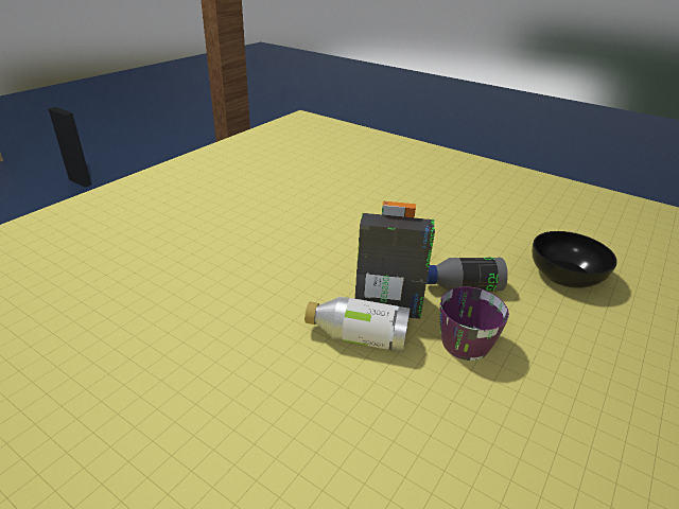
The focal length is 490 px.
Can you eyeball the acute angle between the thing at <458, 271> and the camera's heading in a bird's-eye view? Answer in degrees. Around 85°.
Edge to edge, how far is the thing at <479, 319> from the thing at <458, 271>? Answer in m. Around 0.060 m.
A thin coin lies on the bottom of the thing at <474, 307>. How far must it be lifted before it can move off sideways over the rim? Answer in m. Around 0.061 m.
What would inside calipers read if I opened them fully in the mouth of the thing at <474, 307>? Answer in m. Around 0.086 m.
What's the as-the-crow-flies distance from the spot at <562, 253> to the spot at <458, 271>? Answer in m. Around 0.235 m.
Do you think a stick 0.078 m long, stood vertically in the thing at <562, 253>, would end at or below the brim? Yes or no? No.
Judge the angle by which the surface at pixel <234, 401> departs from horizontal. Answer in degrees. Around 0°.
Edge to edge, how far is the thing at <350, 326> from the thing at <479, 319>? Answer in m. Around 0.039 m.
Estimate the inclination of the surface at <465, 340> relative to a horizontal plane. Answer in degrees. Around 80°.
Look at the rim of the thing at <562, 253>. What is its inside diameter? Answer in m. Around 0.121 m.
